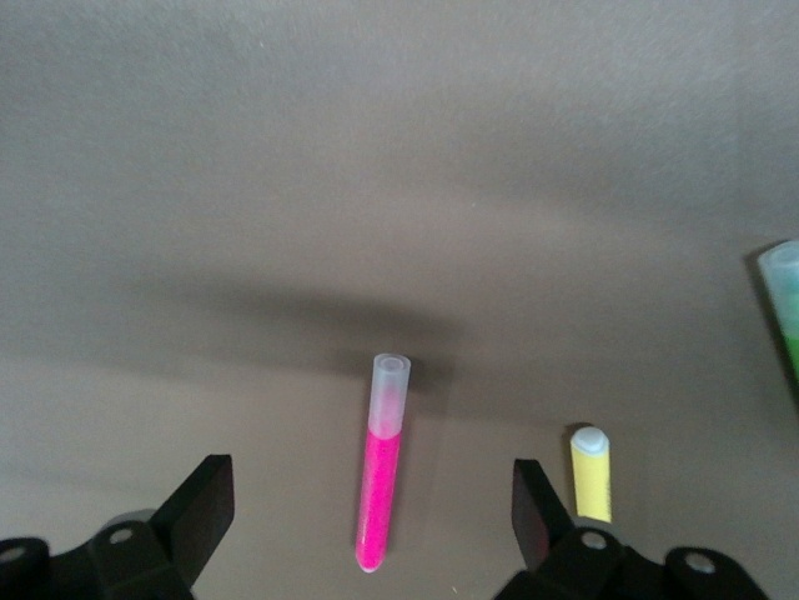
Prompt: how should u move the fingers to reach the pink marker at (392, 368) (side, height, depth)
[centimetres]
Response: Right by 0.6 cm; up by 3.2 cm; forward by 4.2 cm

